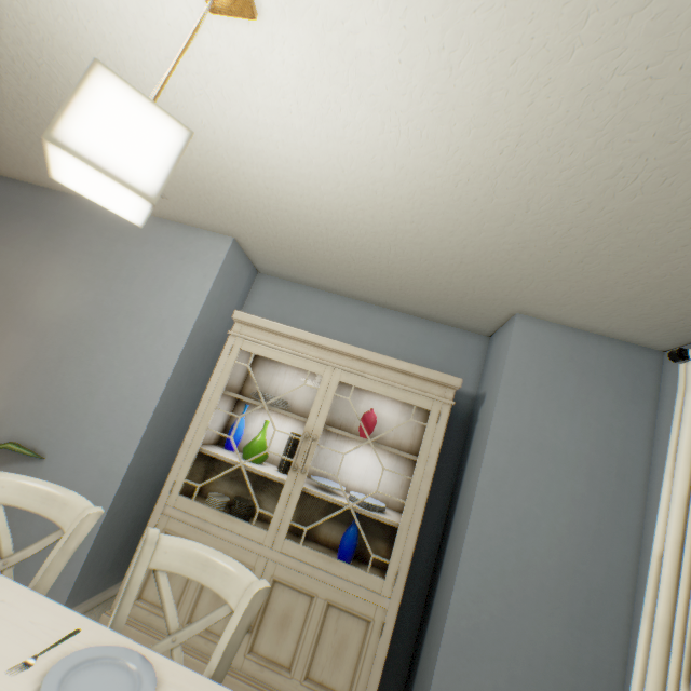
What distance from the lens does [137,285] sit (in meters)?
2.40

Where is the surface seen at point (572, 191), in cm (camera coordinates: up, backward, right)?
(53, -118, 78)

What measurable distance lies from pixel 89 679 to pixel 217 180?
1.95 meters

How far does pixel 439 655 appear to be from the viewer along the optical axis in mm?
1695

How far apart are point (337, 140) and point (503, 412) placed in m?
1.63

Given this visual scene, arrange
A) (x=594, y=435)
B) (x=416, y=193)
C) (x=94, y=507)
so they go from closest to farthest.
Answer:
(x=94, y=507), (x=416, y=193), (x=594, y=435)

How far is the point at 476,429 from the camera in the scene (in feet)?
7.29

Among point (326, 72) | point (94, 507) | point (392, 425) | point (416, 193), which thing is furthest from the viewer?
point (392, 425)

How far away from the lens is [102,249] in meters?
2.50

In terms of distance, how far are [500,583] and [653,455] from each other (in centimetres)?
106

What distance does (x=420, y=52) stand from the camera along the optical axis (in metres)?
0.93

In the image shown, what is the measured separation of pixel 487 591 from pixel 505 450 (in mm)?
702

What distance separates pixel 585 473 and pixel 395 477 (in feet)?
3.53

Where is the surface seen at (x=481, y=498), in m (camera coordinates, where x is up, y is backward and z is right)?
(-0.83, -1.87, 0.73)

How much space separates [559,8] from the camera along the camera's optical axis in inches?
29.9

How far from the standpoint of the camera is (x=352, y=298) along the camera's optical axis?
2.79m

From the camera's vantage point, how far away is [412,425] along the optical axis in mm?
2391

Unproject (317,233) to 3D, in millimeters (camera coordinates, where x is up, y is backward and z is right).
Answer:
(649, -2008, -160)

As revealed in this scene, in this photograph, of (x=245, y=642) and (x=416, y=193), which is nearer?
(x=416, y=193)

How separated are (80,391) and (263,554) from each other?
1554 millimetres

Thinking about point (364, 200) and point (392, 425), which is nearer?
point (364, 200)

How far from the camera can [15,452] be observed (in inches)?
84.6

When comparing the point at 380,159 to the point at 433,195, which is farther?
the point at 433,195
